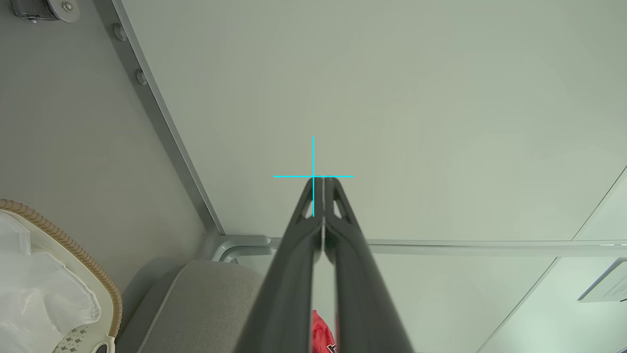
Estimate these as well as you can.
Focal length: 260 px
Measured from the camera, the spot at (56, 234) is 31.4 cm away.
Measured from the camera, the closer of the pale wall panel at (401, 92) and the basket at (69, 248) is the basket.
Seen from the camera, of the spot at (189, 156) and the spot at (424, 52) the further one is the spot at (189, 156).
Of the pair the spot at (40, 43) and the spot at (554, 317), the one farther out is the spot at (554, 317).
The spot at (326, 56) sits 50.9 cm from the camera.
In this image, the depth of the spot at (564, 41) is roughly 44.2 cm.
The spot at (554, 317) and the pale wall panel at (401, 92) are 134.7 cm apart.
